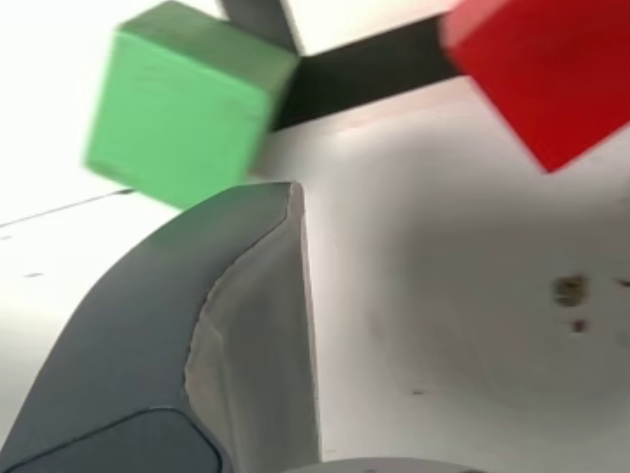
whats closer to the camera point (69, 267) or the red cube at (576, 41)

The red cube at (576, 41)

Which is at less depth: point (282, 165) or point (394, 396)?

Point (282, 165)

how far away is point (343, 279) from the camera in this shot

229 millimetres

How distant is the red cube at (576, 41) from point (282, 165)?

94 millimetres

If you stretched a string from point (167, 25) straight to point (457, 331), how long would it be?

135 millimetres

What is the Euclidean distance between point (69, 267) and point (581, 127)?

173 millimetres

